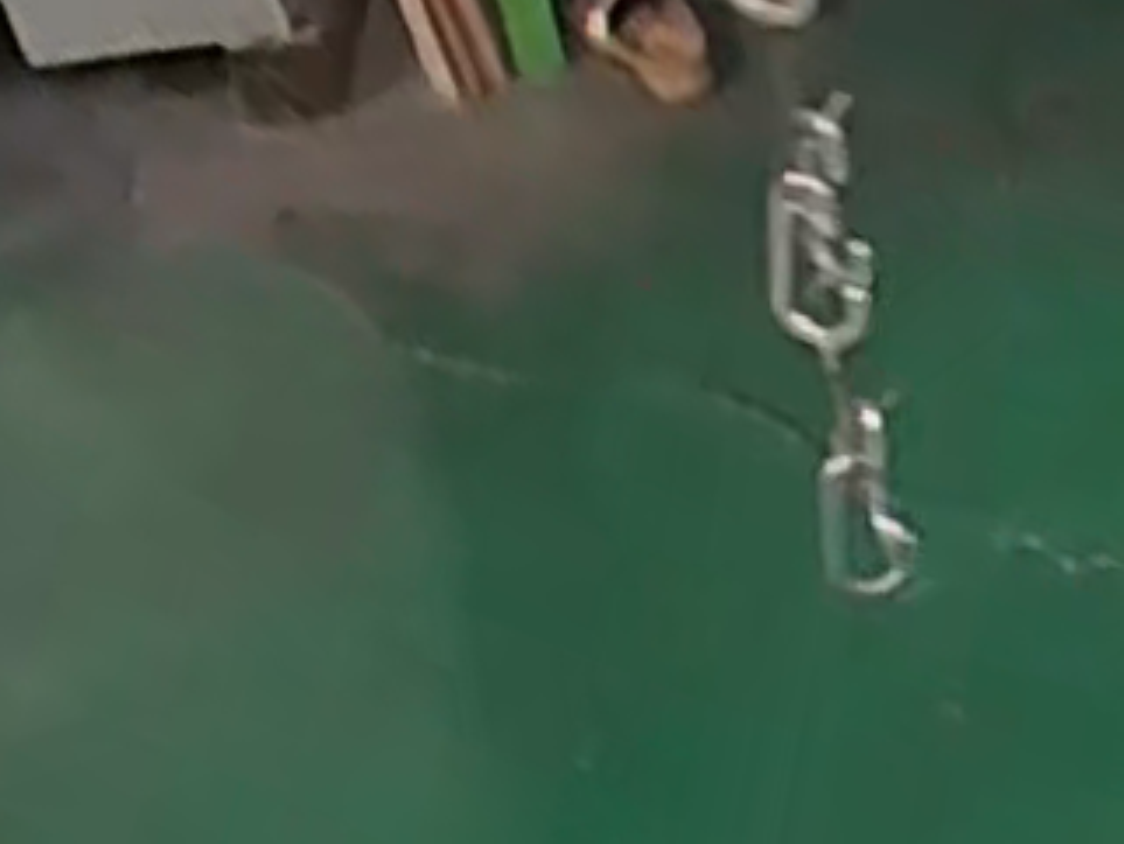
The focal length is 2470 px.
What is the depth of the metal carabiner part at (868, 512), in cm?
48.1
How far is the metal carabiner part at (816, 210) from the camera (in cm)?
43.6
